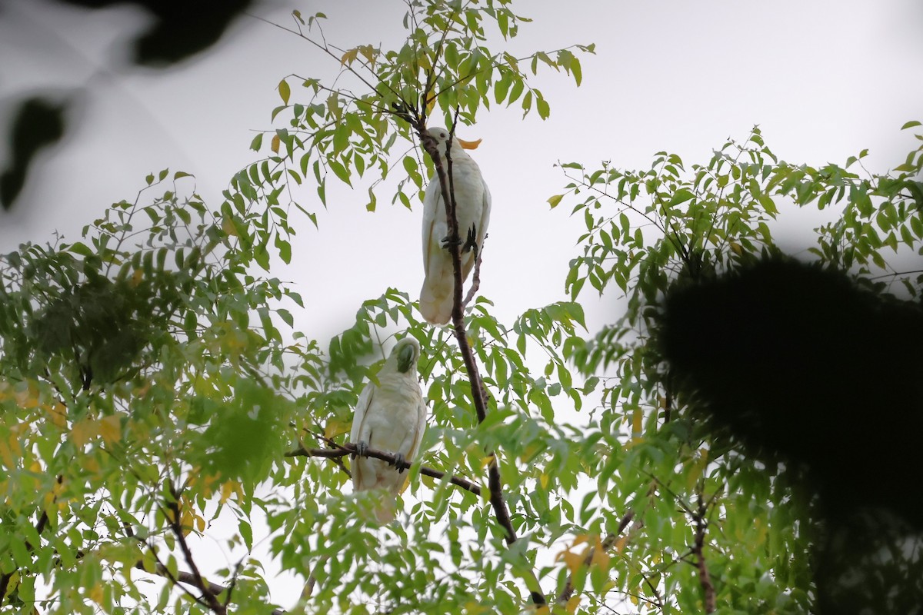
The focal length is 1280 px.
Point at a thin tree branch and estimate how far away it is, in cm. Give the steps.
Location: (383, 457)
Edges: (285, 453), (479, 485)
Span in pixels = sqrt((479 - 285)^2 + (485 - 453)^2) = 197 px
Actual span: about 37.0 cm
Depth = focal length * actual span / span in pixels = 1280 * 37.0 / 197 = 240.4 cm
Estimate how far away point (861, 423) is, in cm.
122.0
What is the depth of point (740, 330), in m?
1.23
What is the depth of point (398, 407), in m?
2.98
